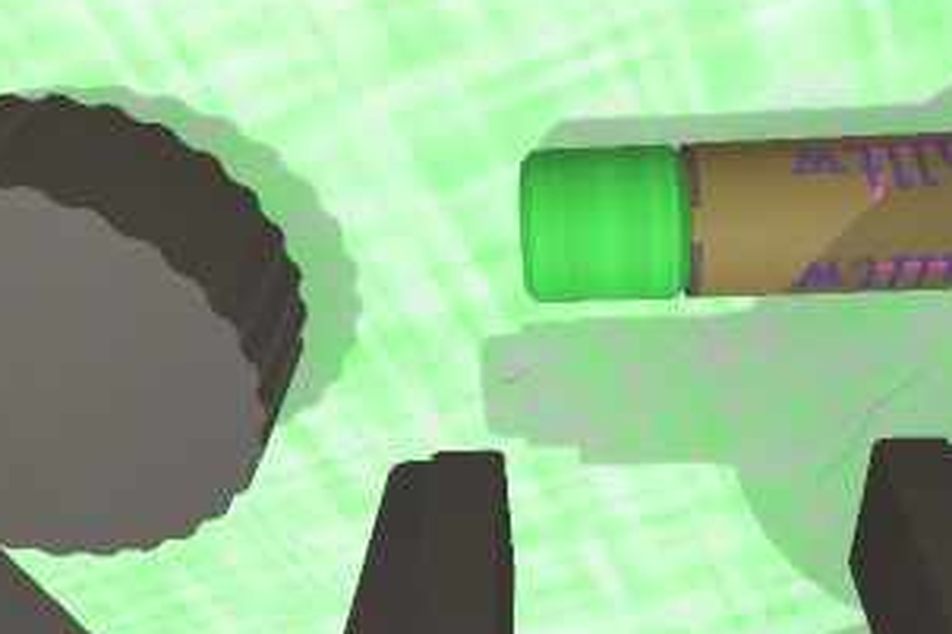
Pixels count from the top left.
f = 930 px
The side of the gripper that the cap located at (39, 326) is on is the left.
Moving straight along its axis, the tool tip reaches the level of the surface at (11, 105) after 17 mm.
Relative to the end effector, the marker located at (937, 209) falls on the right.
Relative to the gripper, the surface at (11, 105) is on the left.
